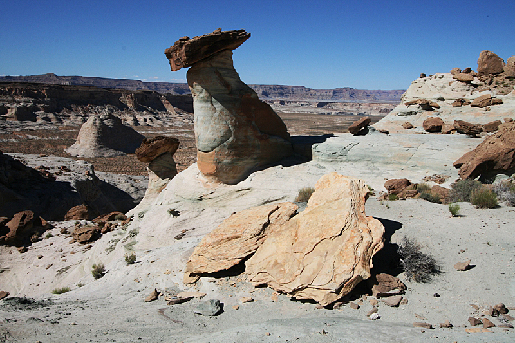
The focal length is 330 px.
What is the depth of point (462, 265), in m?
4.96
